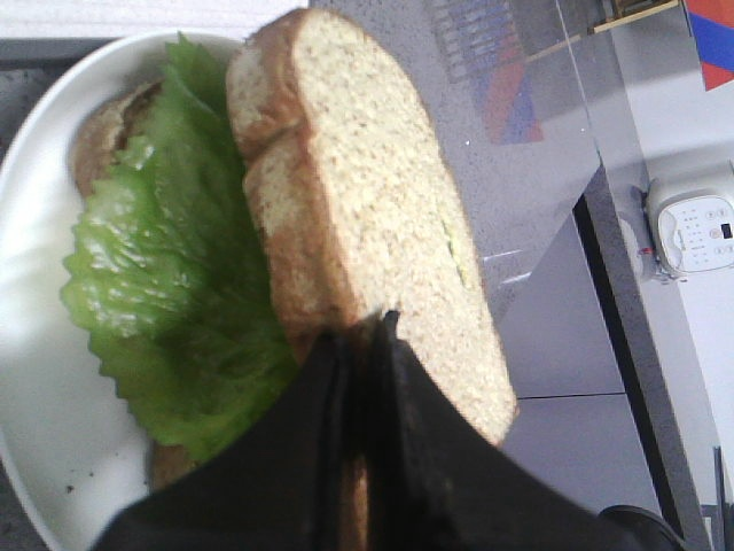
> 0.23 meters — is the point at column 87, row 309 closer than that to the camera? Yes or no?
yes
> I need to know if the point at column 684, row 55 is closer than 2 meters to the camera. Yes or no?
yes
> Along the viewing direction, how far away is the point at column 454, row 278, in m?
0.177
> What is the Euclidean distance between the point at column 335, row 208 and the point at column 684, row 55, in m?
1.472
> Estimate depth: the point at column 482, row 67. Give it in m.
0.474
